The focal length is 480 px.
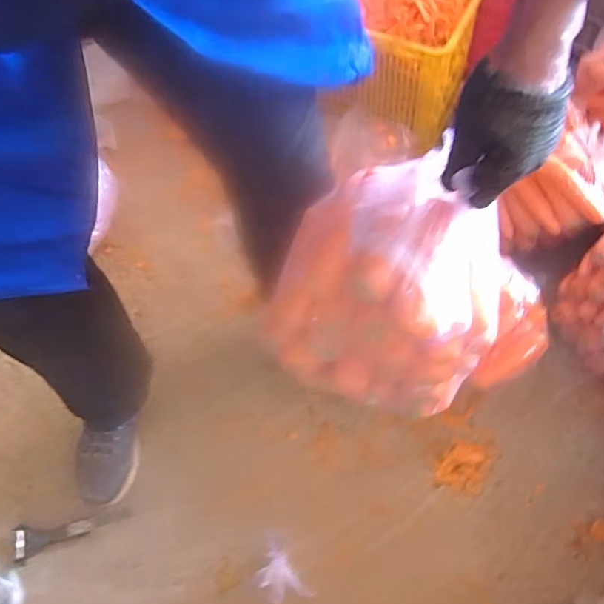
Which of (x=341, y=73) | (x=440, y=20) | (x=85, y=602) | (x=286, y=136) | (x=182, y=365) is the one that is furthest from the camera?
(x=440, y=20)

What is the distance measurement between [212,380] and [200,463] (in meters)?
0.174

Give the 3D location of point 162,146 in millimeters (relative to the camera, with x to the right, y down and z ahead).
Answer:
(-331, -379, 1338)

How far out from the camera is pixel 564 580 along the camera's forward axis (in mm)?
781

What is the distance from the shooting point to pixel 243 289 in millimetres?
1157

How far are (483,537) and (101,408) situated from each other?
2.312ft

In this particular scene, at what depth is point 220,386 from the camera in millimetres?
1062

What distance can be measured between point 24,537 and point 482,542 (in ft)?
2.725

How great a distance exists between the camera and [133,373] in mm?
868

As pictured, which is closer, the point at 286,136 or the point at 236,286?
the point at 286,136

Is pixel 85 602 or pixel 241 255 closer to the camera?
pixel 85 602

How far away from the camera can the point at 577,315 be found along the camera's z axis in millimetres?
931

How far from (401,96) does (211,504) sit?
3.425 feet

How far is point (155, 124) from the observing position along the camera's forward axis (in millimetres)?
1337

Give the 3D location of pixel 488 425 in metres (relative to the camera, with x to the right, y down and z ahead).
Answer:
(0.390, 0.261, 0.936)

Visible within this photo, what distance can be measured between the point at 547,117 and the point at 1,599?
1088mm

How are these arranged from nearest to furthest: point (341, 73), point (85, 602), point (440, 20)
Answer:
1. point (341, 73)
2. point (85, 602)
3. point (440, 20)

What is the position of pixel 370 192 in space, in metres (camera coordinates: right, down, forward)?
(0.073, -0.108, 0.493)

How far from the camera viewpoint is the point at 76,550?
90.8cm

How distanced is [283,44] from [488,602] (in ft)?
2.939

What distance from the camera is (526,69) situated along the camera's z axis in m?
0.351

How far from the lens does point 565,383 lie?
0.995 meters

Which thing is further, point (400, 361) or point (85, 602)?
point (85, 602)
